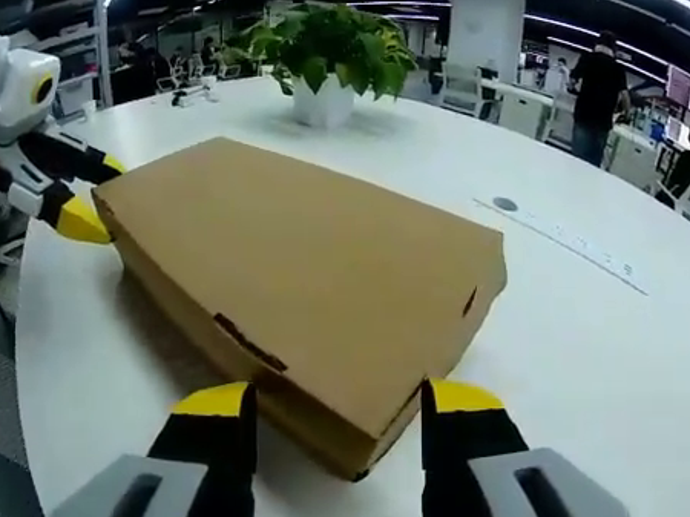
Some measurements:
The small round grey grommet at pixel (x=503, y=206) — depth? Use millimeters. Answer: Roughly 424 mm from the viewpoint.
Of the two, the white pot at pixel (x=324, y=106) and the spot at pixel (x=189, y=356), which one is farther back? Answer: Probably the white pot at pixel (x=324, y=106).
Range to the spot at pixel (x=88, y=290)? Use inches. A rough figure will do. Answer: Somewhere near 10 in.
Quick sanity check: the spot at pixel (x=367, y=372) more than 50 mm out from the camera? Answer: Yes.
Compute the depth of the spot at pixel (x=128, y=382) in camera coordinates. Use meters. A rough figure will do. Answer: Depth: 0.18 m.
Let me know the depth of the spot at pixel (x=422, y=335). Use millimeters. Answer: 120 mm, roughly.
